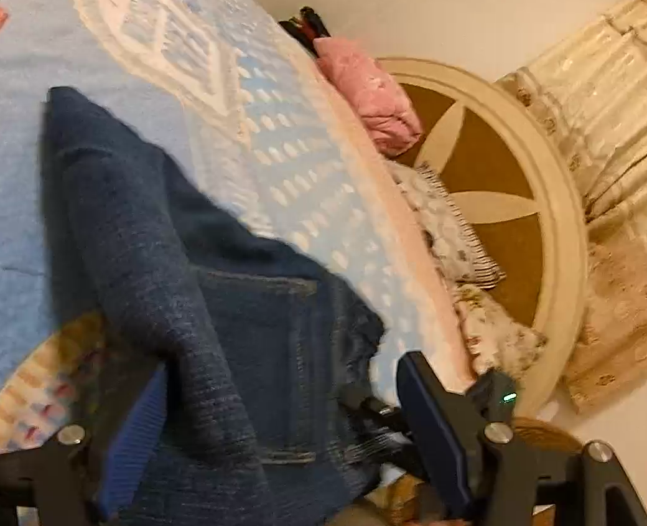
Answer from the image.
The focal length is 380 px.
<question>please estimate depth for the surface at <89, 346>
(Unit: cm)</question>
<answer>14.3 cm or so.</answer>
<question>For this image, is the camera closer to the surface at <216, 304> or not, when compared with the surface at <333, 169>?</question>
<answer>Yes.</answer>
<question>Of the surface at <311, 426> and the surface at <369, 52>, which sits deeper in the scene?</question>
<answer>The surface at <369, 52> sits farther back.</answer>
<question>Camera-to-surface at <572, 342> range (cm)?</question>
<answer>I'd say 106.9 cm.</answer>
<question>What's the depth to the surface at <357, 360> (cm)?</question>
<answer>I'd estimate 31.2 cm.</answer>
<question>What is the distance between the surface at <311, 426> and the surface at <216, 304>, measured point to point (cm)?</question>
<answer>It's about 10.2 cm.</answer>
